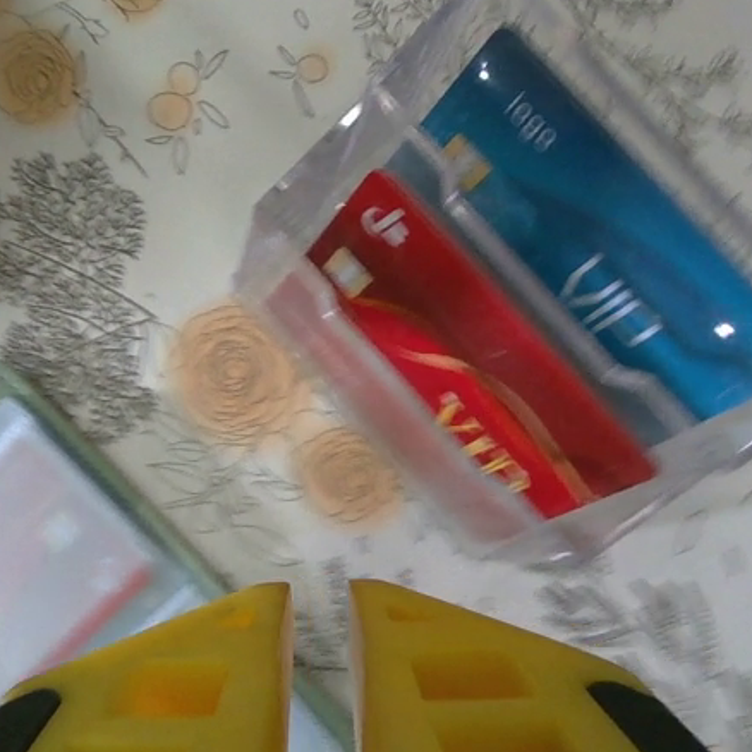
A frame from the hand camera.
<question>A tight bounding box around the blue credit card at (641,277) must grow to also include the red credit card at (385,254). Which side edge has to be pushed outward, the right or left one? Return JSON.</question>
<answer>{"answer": "left"}</answer>
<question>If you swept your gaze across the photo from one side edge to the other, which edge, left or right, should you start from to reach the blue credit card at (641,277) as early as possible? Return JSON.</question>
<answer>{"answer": "right"}</answer>
